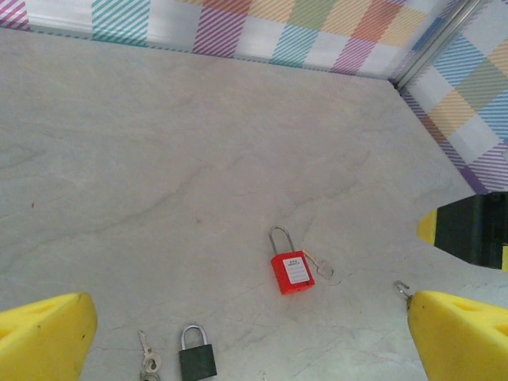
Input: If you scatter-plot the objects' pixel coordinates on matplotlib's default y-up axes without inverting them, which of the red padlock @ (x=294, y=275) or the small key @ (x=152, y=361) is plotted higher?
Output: The small key.
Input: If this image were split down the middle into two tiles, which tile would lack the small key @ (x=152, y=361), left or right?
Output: Right.
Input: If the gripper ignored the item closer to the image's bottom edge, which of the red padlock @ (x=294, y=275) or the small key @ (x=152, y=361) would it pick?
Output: The red padlock.
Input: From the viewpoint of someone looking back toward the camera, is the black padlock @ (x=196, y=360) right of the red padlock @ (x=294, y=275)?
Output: Yes.
